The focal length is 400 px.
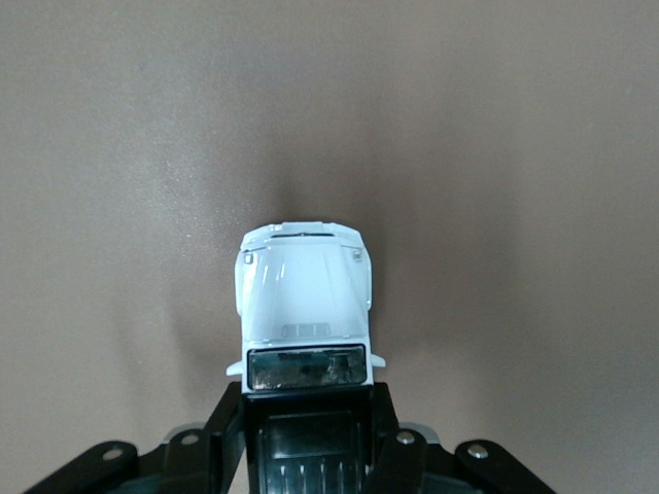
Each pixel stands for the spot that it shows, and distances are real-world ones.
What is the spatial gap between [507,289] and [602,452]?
0.341ft

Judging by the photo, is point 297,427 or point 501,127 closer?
point 297,427

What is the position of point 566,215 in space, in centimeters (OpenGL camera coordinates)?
(10.5, 1.6, -17.7)

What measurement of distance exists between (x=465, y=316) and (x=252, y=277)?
99mm

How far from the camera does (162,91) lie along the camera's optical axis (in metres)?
0.150

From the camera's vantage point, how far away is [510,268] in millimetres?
178

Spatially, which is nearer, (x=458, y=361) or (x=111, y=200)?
(x=111, y=200)

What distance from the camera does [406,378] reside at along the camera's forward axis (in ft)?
0.593

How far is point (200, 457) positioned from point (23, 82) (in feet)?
0.477

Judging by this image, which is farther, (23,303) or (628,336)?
(628,336)

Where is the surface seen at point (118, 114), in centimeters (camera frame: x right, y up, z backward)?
(-8.1, 5.2, -15.0)

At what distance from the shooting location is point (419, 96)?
16.2cm

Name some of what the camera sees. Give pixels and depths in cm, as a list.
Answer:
- jeep [305, 309]: 13.5 cm

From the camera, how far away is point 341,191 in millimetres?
164

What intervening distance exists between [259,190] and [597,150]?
148 millimetres

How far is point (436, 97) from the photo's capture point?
0.162 metres

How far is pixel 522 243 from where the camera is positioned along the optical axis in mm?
177

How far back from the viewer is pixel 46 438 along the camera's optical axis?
166 millimetres
